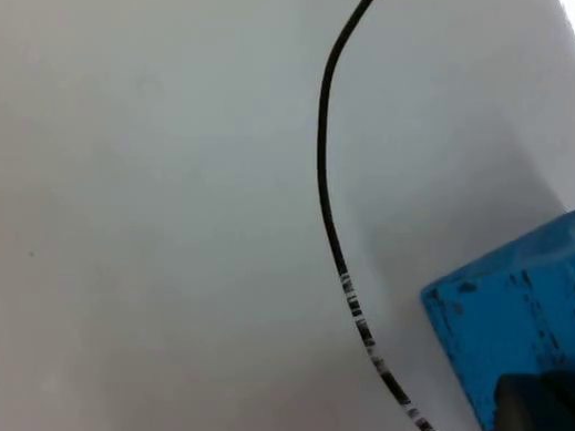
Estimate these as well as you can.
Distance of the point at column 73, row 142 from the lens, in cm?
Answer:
About 14.9 cm
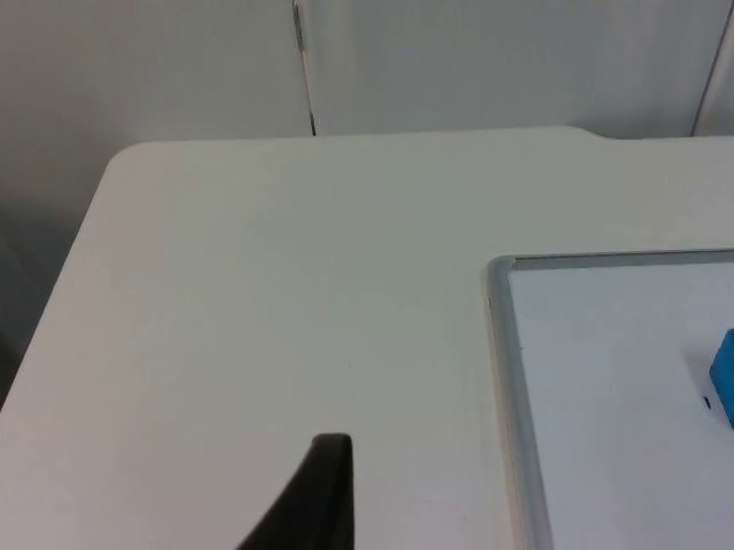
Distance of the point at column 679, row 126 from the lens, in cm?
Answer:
About 75.8 cm
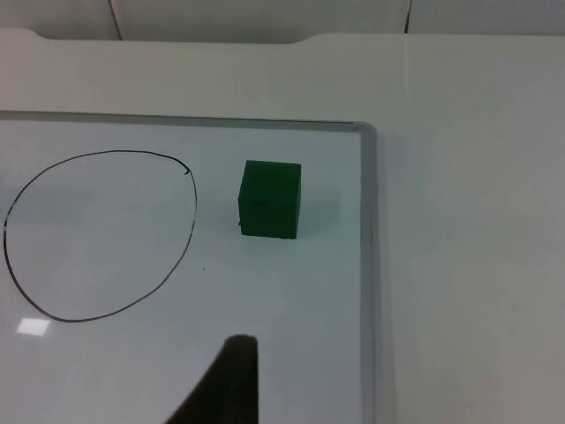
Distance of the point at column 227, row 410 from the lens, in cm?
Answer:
About 8.5 cm
